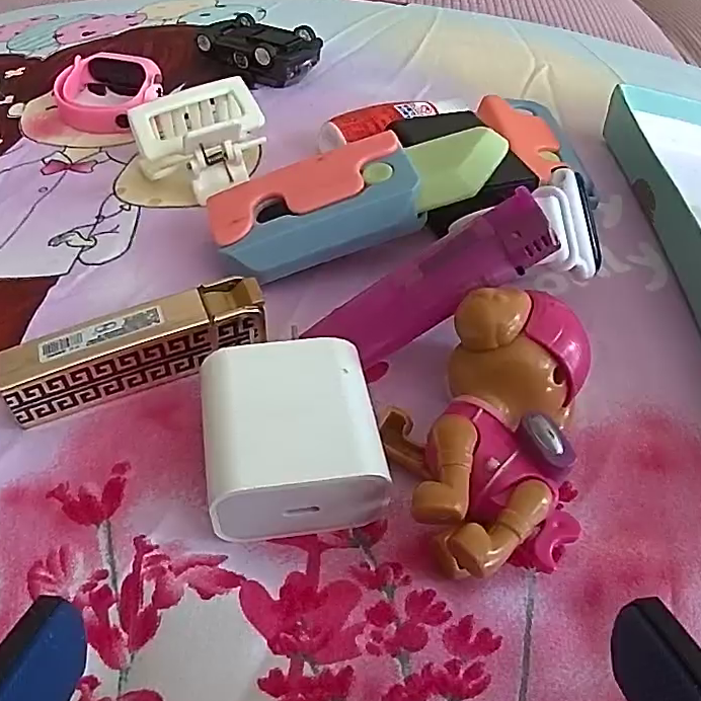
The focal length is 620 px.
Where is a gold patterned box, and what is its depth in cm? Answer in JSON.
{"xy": [136, 360], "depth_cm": 16.4}
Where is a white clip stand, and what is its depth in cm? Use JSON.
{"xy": [202, 129], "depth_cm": 21.2}
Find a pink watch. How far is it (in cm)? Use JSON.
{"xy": [105, 88], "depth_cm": 27.7}
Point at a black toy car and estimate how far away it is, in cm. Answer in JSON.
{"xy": [262, 42], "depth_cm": 26.5}
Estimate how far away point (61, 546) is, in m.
0.142
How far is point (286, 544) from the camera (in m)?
0.147
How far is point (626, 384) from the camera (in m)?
0.183
